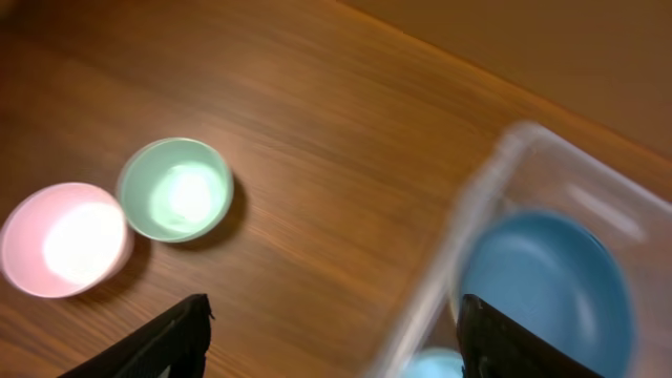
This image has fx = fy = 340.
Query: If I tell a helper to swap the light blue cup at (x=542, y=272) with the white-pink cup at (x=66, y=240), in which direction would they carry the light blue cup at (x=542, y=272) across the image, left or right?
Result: left
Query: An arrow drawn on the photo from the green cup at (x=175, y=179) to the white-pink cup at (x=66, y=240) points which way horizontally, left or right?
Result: left
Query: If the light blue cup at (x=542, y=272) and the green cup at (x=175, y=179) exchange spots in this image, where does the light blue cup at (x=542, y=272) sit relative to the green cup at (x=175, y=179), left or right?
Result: left
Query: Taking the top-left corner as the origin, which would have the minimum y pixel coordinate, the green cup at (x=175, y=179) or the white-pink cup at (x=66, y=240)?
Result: the green cup
